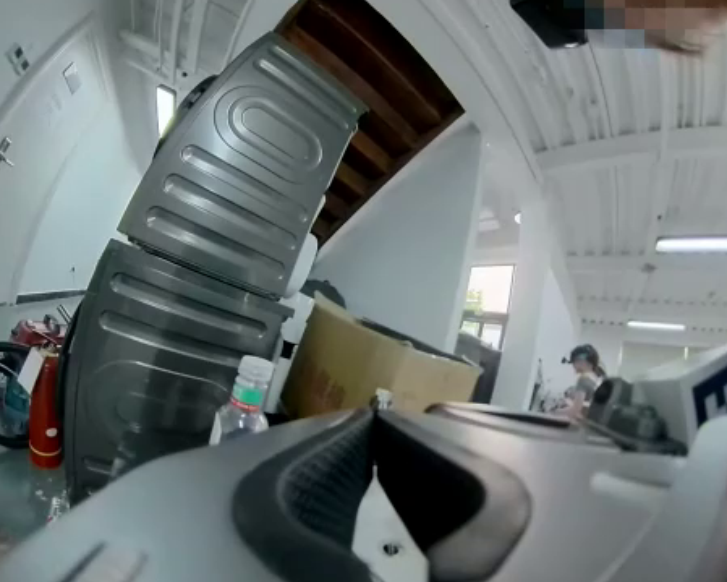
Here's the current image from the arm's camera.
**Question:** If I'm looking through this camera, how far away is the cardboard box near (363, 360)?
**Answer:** 69.6 cm

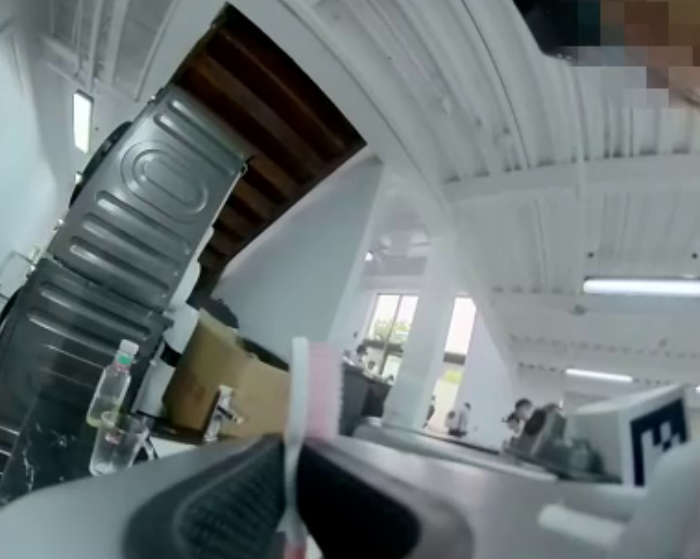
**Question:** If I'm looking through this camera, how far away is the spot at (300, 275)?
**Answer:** 188.8 cm

